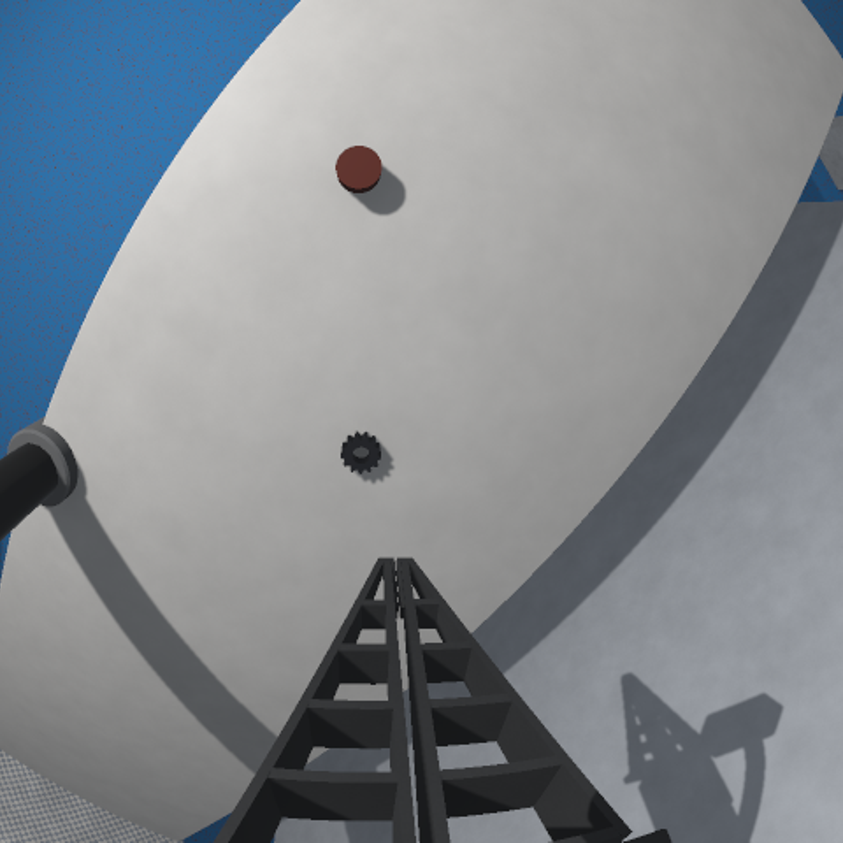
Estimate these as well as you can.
<question>What up/down adjustment of the end effector, in its own frame, centers it on the spot at pixel (360, 202) in millimetres? No need to be exact. Write numbers in words.</question>
<answer>one hundred thirty-six millimetres up</answer>
<question>Determine the lateral and vertical displacement of the end effector required to align it with the cylinder in the end effector's frame. I need it in millimetres. No need to be exact. Write numbers in words.</question>
<answer>fifteen millimetres left; one hundred sixty-one millimetres up</answer>
<question>Ignoring left-right and up-down, how far ahead of the fingers along the gripper's pointing direction is the gear in millimetres? No need to be exact. Write numbers in words.</question>
<answer>two hundred sixty-four millimetres</answer>
<question>How much do the fingers need to go left or right to get in line with the spot at pixel (308, 557) in millimetres? No need to be exact. Write numbers in words.</question>
<answer>seventy millimetres left</answer>
<question>How far are the gripper fingertips from the spot at pixel (431, 195) in millimetres? No need to be exact. Write numbers in words.</question>
<answer>three hundred twenty millimetres</answer>
